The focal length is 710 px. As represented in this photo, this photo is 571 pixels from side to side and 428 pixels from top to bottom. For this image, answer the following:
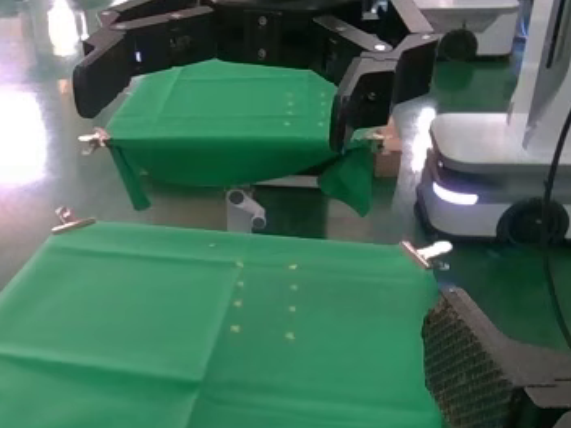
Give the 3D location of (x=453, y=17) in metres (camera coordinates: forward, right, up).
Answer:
(3.953, 0.834, 1.004)

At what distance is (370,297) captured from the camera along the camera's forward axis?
3.116 ft

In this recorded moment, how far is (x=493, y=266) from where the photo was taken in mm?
2143

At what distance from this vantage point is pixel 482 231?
2.217 m

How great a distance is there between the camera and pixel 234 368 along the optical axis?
0.813 m

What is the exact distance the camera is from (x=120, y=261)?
0.996 meters

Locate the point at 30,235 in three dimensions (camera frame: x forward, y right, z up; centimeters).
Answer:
(228.8, -86.2, -7.0)

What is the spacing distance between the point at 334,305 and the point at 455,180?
52.44 inches

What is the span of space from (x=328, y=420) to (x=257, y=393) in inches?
3.30

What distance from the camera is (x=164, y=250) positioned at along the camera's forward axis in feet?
3.375

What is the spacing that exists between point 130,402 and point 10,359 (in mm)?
165

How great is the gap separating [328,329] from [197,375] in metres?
0.180

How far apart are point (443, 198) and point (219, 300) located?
1372 millimetres

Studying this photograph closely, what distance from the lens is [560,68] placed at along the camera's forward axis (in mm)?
2081

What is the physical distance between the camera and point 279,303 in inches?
36.66

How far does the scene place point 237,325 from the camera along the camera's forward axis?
2.901ft

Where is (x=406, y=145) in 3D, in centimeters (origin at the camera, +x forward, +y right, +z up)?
(296.0, 45.9, 26.5)
